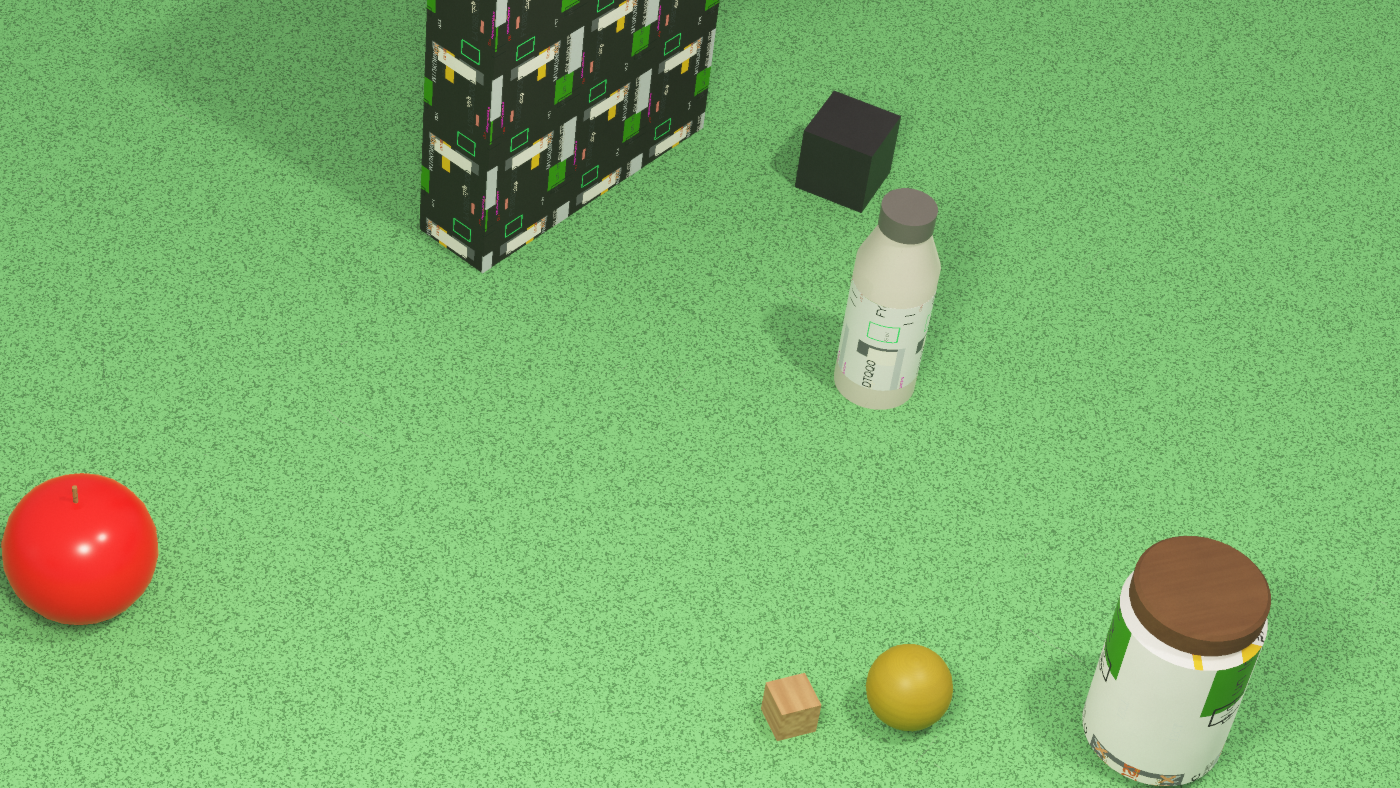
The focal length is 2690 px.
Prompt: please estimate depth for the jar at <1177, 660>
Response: 1.25 m

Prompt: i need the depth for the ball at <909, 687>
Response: 1.30 m

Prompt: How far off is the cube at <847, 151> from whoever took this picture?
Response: 1.57 m

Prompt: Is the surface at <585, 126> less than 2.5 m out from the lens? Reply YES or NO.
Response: YES

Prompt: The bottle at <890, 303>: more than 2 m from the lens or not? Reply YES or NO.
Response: NO

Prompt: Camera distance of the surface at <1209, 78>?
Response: 1.73 m

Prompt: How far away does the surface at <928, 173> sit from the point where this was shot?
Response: 1.63 m

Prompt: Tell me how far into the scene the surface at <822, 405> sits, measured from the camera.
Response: 1.48 m

